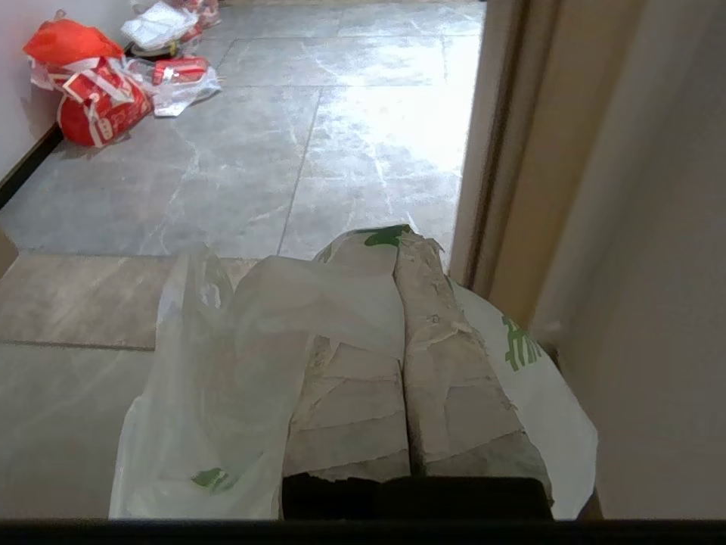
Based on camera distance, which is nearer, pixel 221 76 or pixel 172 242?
pixel 172 242

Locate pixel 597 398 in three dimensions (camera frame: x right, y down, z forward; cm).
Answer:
(31.3, 16.9, 66.6)

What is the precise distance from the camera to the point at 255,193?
1244mm

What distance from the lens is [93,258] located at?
3.584ft

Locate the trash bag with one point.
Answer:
[214,393]

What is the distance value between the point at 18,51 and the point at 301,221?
2.994ft

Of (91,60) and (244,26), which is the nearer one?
(91,60)

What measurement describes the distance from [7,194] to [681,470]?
1.52m

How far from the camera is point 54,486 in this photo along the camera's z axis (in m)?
0.74

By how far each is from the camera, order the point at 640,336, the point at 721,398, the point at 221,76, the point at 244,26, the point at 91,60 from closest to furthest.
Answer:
the point at 721,398
the point at 640,336
the point at 91,60
the point at 221,76
the point at 244,26

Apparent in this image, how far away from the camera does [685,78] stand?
18.99 inches

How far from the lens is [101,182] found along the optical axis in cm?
129.6

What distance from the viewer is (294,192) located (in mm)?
1239

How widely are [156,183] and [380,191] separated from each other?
23.40 inches

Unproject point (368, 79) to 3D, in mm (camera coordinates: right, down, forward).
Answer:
(17, -647, 1655)

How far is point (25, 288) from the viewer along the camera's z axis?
40.66 inches

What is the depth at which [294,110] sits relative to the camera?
152.4 cm

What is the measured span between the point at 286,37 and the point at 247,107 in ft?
1.80
